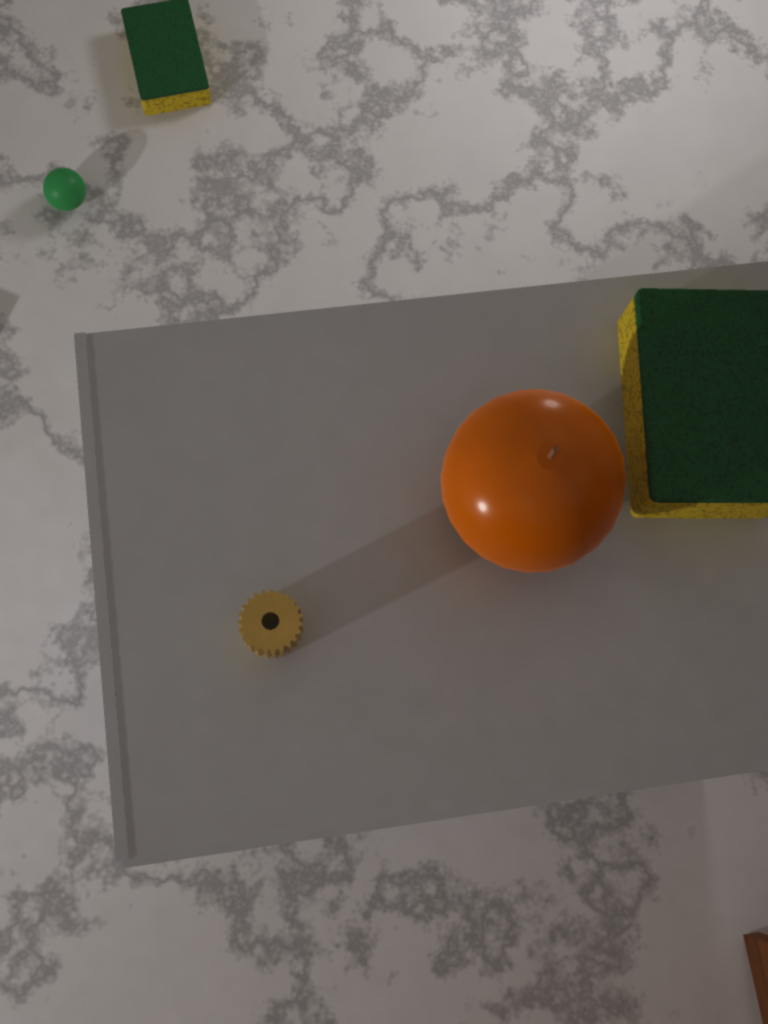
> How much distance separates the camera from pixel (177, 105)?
105.4 centimetres.
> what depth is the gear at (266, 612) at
47.2 centimetres.
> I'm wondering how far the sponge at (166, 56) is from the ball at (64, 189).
17.5 centimetres.
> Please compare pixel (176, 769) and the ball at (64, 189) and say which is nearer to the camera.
Pixel (176, 769).
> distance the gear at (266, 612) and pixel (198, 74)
75.1 centimetres.
